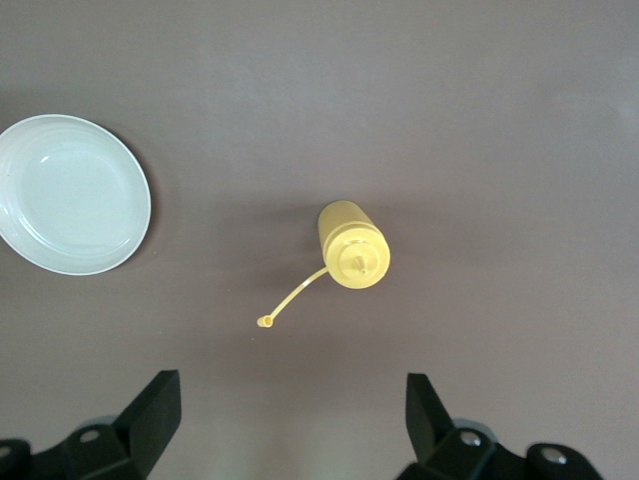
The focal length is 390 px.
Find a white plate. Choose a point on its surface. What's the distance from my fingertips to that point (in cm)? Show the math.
Where the fingertips would meet: at (296, 382), depth: about 16.4 cm
White plate: at (74, 189), depth: about 49.0 cm
Ahead = object depth - fingertip depth = 49.0 - 16.4 = 32.6 cm
Right of the fingertips: about -30.6 cm
Down from the fingertips: about -12.6 cm
Straight-line distance = sqrt(ahead^2 + right^2 + down^2) = sqrt(32.6^2 + (-30.6)^2 + (-12.6)^2) = 46.5 cm
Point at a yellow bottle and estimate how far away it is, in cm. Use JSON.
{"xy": [355, 250], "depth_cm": 35.6}
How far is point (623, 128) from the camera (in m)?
0.513
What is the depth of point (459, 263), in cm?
54.9
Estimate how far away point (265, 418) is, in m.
0.597
